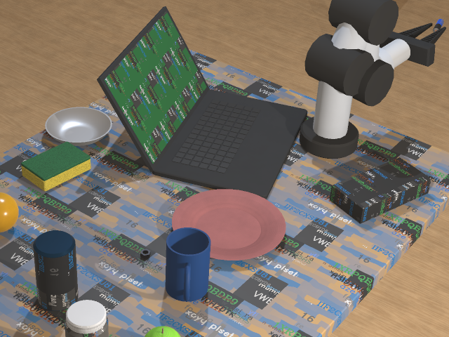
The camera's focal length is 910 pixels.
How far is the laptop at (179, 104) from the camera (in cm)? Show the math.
Real size ≈ 39.4 cm
Endpoints: (116, 58), (276, 176)
Apparent size = √((276 - 116)² + (176 - 58)²) = 199 px
Distance from the camera = focal length · real size / apparent size = 910 · 39.4 / 199 = 180.2 cm
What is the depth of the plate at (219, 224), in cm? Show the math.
Real size ≈ 20.9 cm
Endpoints: (172, 224), (285, 224)
Apparent size = 285 - 172 = 113 px
Distance from the camera = focal length · real size / apparent size = 910 · 20.9 / 113 = 168.3 cm
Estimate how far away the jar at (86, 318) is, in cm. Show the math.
Real size ≈ 5.8 cm
Endpoints: (66, 318), (106, 318)
Apparent size = 106 - 66 = 40 px
Distance from the camera = focal length · real size / apparent size = 910 · 5.8 / 40 = 131.9 cm
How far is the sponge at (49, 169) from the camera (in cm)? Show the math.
Real size ≈ 12.1 cm
Endpoints: (28, 179), (84, 153)
Apparent size = √((84 - 28)² + (179 - 153)²) = 62 px
Distance from the camera = focal length · real size / apparent size = 910 · 12.1 / 62 = 177.6 cm
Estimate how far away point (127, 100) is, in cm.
177.2
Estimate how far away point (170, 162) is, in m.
1.818
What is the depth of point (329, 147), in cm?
186.2
